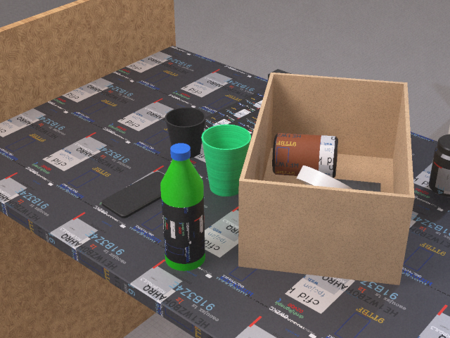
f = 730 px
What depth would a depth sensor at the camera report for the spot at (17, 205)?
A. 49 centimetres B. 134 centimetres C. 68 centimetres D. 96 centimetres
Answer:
B
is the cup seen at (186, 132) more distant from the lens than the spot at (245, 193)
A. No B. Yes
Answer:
B
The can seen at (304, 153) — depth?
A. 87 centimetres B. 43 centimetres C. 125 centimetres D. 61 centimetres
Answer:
C
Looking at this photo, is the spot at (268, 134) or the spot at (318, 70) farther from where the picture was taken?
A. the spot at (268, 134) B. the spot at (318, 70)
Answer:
B
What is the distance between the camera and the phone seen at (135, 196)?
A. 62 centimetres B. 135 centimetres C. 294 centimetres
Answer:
B
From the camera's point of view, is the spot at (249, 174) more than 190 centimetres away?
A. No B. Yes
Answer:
A
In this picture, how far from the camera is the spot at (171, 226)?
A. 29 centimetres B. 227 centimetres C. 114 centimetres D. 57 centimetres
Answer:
C
